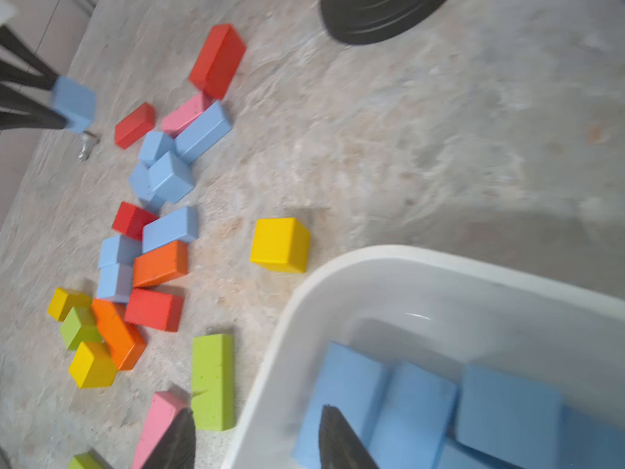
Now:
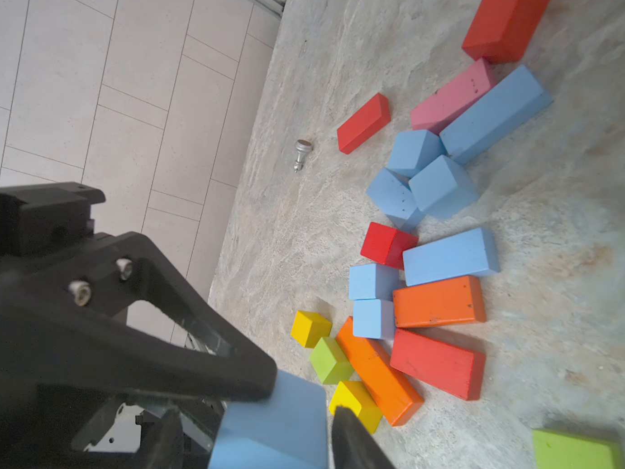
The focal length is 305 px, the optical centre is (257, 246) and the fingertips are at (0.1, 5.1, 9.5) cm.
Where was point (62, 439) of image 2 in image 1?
out of view
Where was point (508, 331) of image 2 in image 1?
[197, 278]
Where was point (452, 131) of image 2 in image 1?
[181, 138]
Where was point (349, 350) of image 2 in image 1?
[98, 316]
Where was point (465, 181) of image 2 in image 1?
[184, 174]
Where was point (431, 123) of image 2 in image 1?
[171, 130]
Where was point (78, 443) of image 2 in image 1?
out of view
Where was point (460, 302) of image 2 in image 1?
[169, 259]
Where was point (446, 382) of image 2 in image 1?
[156, 321]
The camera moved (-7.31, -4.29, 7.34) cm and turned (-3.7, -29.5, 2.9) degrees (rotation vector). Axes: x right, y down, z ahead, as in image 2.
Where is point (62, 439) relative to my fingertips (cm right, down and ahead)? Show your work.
In image 1: out of view, so can't triangulate
Estimated depth ≈ 10.7 cm
Right of the camera ≈ -6.8 cm
Down from the camera ≈ 6.3 cm
Offset = (right, down, depth) - fingertips = (-6.8, 6.3, 10.7) - (0.1, 5.1, 9.5) = (-6.9, 1.2, 1.2) cm
Between the fingers? no
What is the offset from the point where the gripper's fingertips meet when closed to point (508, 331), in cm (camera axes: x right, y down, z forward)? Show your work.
In image 1: (197, 278)
Lens distortion: small
Without the rotation = (197, 278) rotated by (3.7, 29.5, -2.9) degrees = (359, 257)
Parallax in x = 359 - 508 = -149 px
Pixels from centre = 359 - 257 = 102 px
Depth = (focal length × move right - pixels from centre × move ahead) / parallax = (305 × (-7.31) - 102 × 7.34) / (-149) = (-2229.55 - 748.68) / (-149) = -2978.23 / (-149) = 20.0 cm
Right of the camera ≈ 16.6 cm
Down from the camera ≈ 5.2 cm
Offset = (right, down, depth) - fingertips = (16.6, 5.2, 20.0) - (0.1, 5.1, 9.5) = (16.5, 0.1, 10.5) cm
Between the fingers? no
